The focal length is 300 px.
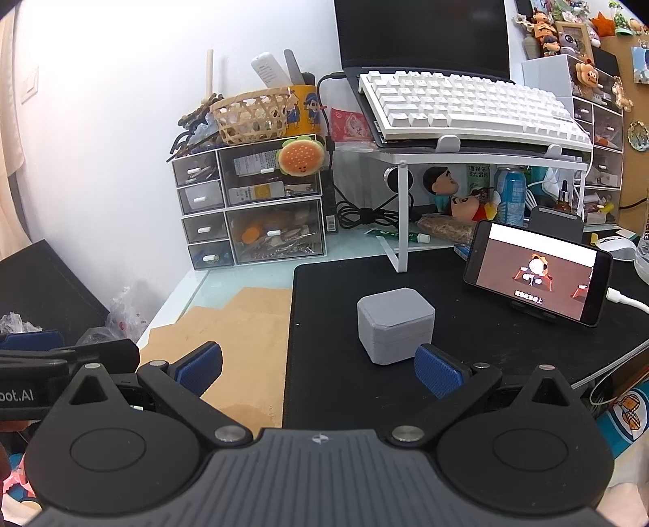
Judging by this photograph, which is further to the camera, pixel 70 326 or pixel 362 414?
pixel 70 326

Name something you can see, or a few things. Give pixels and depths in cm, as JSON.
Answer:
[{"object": "white stand", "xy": [467, 158], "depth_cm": 30.3}, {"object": "phone", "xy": [536, 272], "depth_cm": 24.3}, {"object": "black mat", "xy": [446, 324], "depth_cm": 26.5}, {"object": "grey box", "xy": [396, 324], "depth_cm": 21.1}]

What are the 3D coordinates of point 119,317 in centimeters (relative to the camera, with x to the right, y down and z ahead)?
(-44.7, 9.7, 55.8)

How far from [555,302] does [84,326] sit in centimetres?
91.0

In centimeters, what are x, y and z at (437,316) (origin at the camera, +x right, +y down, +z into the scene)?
(11.6, 4.2, 27.9)

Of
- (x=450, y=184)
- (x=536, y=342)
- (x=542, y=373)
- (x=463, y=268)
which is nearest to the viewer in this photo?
(x=542, y=373)

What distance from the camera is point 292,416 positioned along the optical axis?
19.6 cm

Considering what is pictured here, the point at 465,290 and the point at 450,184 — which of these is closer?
the point at 465,290

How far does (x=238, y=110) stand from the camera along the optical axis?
0.342m

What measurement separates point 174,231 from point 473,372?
0.632 metres

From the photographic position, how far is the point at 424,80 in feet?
1.059

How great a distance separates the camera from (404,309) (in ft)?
0.742

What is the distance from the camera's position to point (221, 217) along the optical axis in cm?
42.7

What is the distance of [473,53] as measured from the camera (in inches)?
15.47

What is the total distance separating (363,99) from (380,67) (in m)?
0.135

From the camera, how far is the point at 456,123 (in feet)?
0.926

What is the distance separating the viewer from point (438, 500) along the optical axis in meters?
0.035

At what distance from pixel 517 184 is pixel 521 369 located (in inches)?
14.72
